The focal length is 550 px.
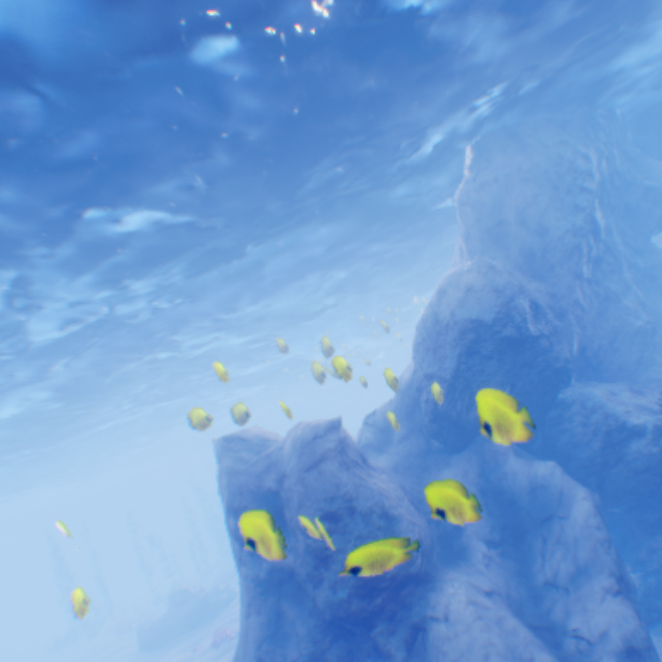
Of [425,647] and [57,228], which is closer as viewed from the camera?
[425,647]

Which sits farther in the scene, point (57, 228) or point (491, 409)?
point (57, 228)

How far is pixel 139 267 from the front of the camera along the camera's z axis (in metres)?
17.0

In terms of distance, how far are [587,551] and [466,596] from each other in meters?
2.63

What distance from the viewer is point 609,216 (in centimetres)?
1752

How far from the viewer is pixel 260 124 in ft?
40.2

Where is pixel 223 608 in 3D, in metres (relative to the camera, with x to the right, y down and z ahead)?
(-5.55, 15.02, 30.74)

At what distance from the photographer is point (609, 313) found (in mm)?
14951

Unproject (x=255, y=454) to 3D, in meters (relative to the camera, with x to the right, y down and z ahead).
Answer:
(-1.50, 2.63, 12.03)

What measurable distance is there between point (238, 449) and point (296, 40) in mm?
8278

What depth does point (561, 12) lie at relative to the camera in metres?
12.0

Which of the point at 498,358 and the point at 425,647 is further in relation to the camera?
the point at 498,358

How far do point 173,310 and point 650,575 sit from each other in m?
17.8

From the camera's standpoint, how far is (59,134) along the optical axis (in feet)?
34.7

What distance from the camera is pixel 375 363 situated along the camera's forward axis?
6925 centimetres

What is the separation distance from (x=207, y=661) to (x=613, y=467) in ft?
60.1

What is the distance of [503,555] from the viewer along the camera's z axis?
35.9 ft

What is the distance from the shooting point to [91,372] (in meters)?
25.4

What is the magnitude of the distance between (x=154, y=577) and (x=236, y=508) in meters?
61.0

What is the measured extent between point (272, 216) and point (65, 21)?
28.8 ft

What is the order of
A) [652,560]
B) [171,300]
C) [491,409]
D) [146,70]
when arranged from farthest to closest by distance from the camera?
[171,300] > [652,560] > [146,70] > [491,409]

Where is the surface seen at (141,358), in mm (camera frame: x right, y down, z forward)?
(-8264, 1255, 26305)

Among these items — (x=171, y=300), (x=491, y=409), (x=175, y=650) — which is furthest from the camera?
(x=175, y=650)
